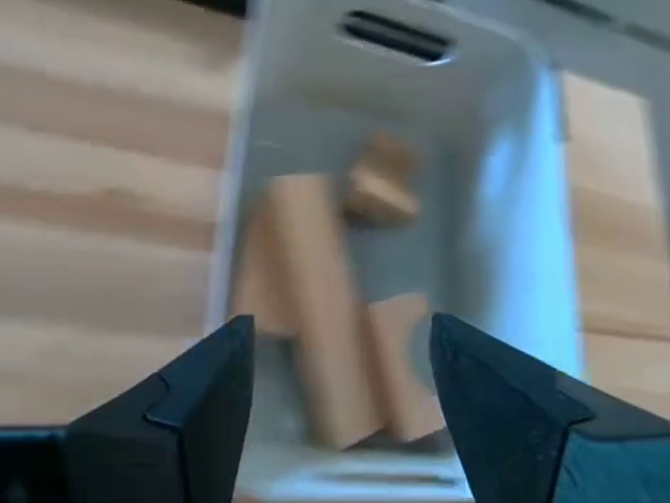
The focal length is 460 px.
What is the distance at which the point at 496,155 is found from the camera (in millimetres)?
250

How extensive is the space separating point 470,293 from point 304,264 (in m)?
0.099

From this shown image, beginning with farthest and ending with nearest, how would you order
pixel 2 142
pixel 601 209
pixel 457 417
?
pixel 601 209 → pixel 2 142 → pixel 457 417

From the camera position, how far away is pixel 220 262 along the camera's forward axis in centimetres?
22.8

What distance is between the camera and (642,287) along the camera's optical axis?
331 mm

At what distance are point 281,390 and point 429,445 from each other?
0.272 feet

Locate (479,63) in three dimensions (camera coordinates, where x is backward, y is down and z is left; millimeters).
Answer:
(-239, -96, -73)

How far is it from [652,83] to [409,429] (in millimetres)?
2442

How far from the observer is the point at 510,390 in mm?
74

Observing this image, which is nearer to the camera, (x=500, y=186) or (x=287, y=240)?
(x=287, y=240)

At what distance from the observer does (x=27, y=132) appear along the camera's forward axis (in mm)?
210

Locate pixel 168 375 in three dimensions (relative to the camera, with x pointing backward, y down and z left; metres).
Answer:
(-0.072, 0.020, 0.027)

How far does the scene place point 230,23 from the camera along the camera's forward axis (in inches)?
10.60

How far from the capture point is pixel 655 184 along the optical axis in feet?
1.207

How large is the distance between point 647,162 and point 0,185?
433mm

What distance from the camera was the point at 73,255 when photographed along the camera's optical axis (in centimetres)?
20.3

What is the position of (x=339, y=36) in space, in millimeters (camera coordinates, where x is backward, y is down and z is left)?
(-226, -105, -2)

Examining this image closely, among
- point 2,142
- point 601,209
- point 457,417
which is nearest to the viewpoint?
point 457,417

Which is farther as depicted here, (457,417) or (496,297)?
(496,297)

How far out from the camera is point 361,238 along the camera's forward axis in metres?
0.258

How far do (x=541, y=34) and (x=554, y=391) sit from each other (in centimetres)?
219.4

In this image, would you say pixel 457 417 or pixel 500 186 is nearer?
pixel 457 417

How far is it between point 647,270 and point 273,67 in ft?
0.959
